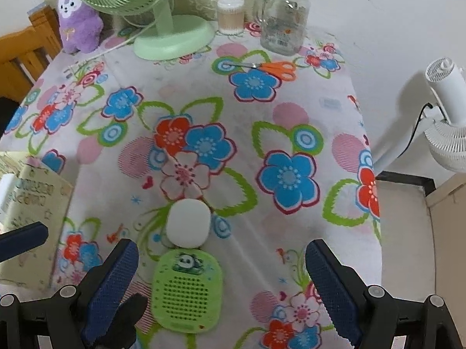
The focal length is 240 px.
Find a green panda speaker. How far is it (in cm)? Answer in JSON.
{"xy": [188, 294], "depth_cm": 22.4}
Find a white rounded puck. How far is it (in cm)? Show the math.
Pixel: (188, 225)
Opposite edges: (183, 248), (192, 199)
Size in the image = sqrt((192 - 183)**2 + (248 - 199)**2) = 50 px
Physical size ~ 5.5 cm
Distance from the camera = focal length * physical size / size in the image = 240 * 5.5 / 50 = 26.4 cm
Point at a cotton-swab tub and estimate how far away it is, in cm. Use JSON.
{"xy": [231, 15], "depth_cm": 39.5}
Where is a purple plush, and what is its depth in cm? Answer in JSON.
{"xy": [76, 18], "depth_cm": 37.6}
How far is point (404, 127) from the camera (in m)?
0.67
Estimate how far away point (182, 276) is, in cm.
23.2
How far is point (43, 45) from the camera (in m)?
0.48
